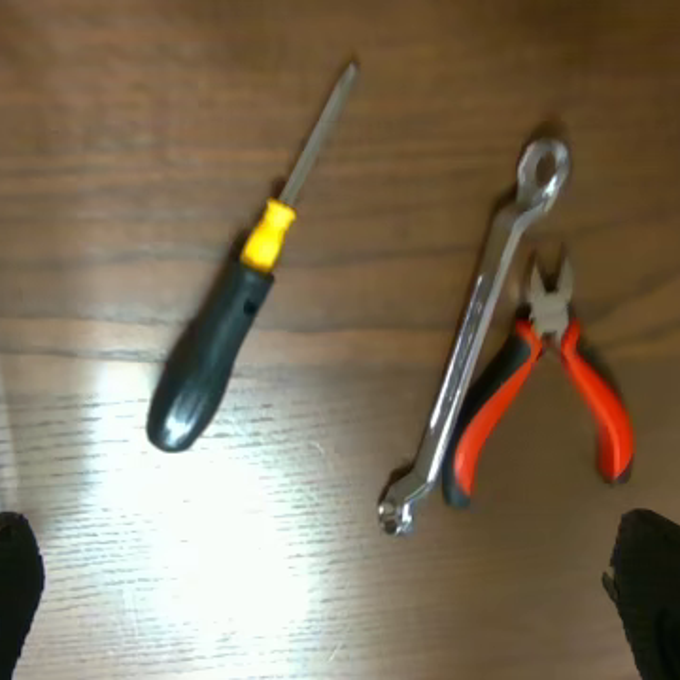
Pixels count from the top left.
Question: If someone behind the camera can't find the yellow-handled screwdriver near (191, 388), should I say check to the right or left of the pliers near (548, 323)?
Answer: Left.

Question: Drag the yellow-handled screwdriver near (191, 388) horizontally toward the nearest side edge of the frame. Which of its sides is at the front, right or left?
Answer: Left.

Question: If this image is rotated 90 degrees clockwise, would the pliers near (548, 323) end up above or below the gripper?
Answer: Below.

